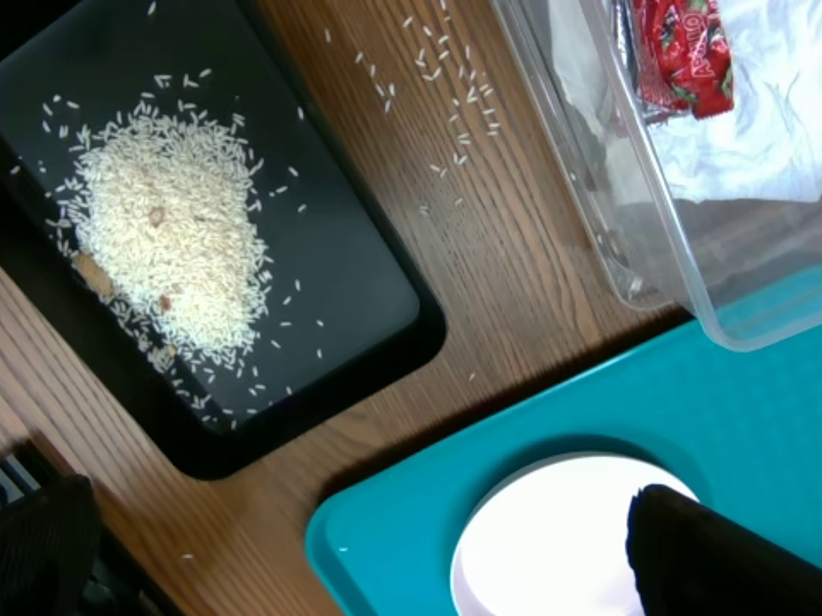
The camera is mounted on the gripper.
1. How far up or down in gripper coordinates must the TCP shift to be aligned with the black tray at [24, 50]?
Up: 2.6 inches.
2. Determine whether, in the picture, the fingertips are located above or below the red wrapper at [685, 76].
Below.
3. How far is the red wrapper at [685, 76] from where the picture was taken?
10.9 inches.
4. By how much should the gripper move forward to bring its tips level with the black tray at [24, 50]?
10.0 inches.
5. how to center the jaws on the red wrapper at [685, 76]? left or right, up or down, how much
Right: 6.3 inches / up: 2.2 inches.
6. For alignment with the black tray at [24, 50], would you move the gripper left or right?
Left.
